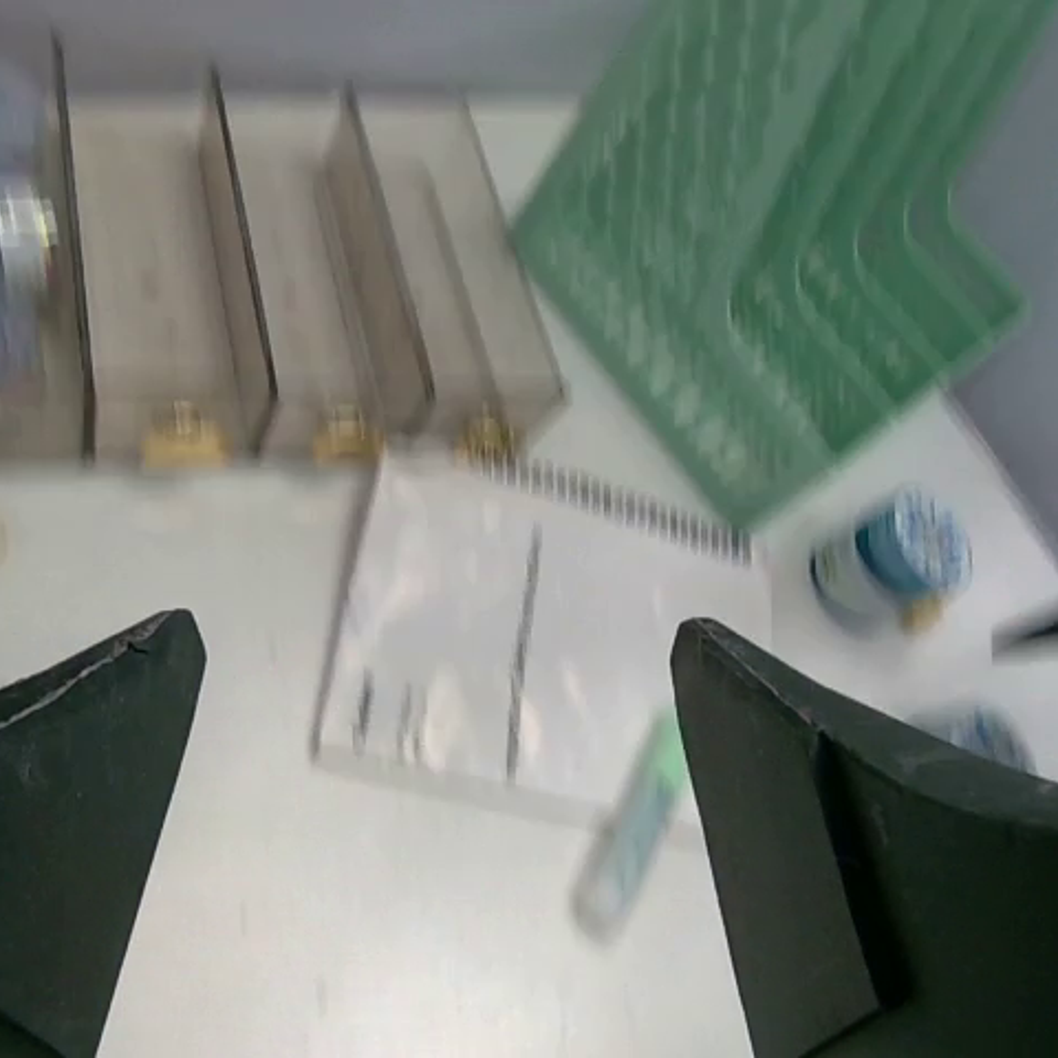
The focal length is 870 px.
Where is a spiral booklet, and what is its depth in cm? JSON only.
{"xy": [521, 594], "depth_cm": 45.9}
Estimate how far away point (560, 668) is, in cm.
45.3
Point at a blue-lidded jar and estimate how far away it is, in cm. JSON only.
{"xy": [904, 560], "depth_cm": 50.7}
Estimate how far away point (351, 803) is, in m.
0.388
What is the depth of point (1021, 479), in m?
0.751
